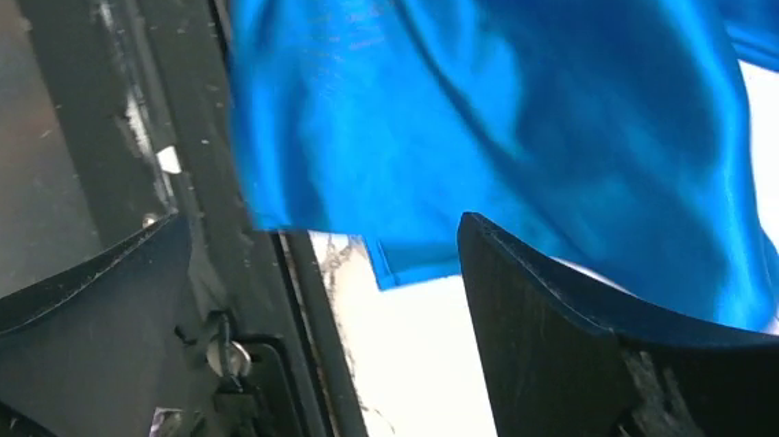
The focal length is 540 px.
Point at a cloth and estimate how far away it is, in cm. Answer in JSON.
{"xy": [497, 21], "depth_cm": 20.4}
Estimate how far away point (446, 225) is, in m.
0.267
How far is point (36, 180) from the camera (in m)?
0.351
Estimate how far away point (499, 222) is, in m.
0.254
